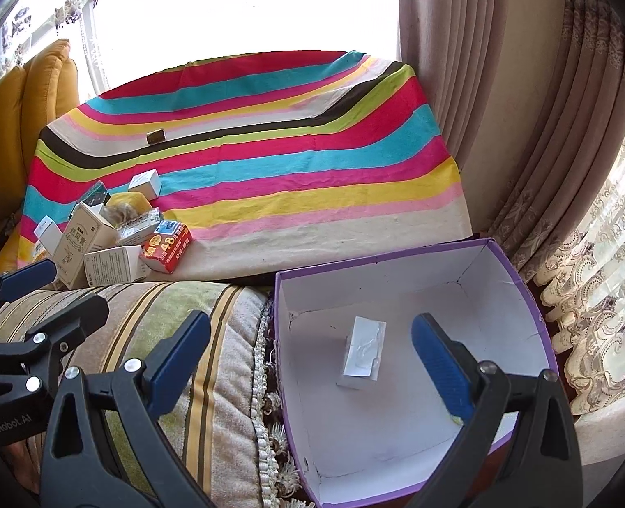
Prompt: the point at [354, 402] or the white carton located at [364, 352] nearer to camera
Response: white carton located at [364, 352]

Prompt: Would you say the purple box located at [526, 298] or the point at [244, 432] is farther from the camera?
Response: purple box located at [526, 298]

Prompt: Which one is more in the foreground, the point at [224, 407] or the point at [193, 51]?
Response: point at [224, 407]

